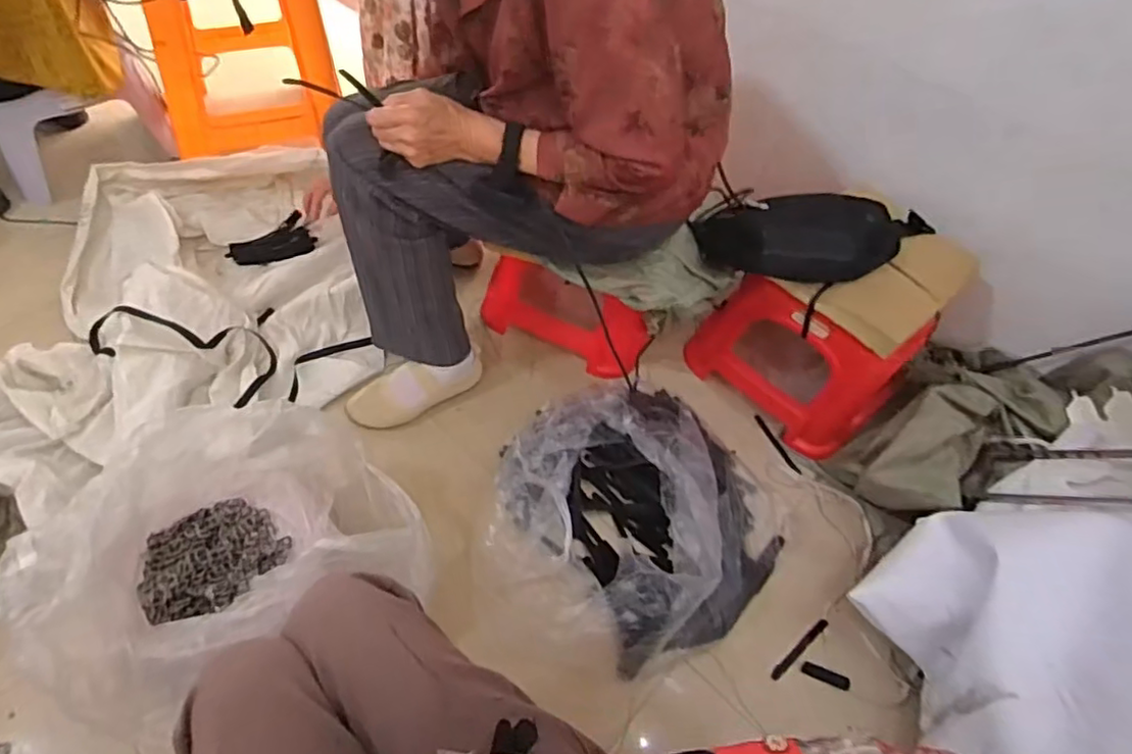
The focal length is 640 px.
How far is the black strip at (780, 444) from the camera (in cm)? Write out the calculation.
Endpoints: (755, 415), (800, 475)
Real size ≈ 13.3 cm
Apparent size = √((800 - 755)² + (475 - 415)²) = 75 px
Distance = focal length × real size / apparent size = 640 × 13.3 / 75 = 113.5 cm
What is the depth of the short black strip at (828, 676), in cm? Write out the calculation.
Endpoints: (801, 665), (850, 686)
Real size ≈ 7.8 cm
Apparent size = √((850 - 801)² + (686 - 665)²) = 53 px
Distance = focal length × real size / apparent size = 640 × 7.8 / 53 = 94.2 cm
